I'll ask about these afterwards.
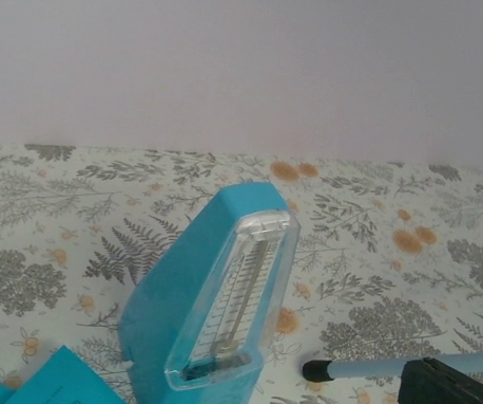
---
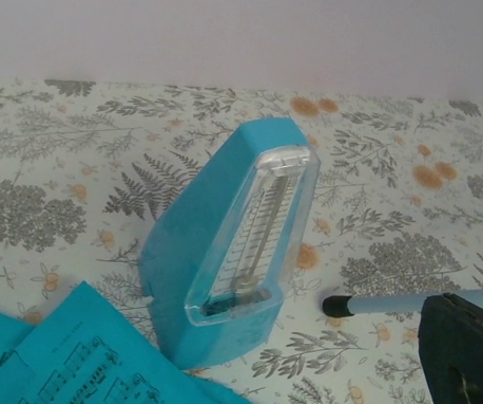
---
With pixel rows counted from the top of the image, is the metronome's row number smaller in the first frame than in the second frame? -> no
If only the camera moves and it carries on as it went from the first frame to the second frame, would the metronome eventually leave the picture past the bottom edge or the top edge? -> the top edge
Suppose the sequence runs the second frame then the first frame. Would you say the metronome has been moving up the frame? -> no
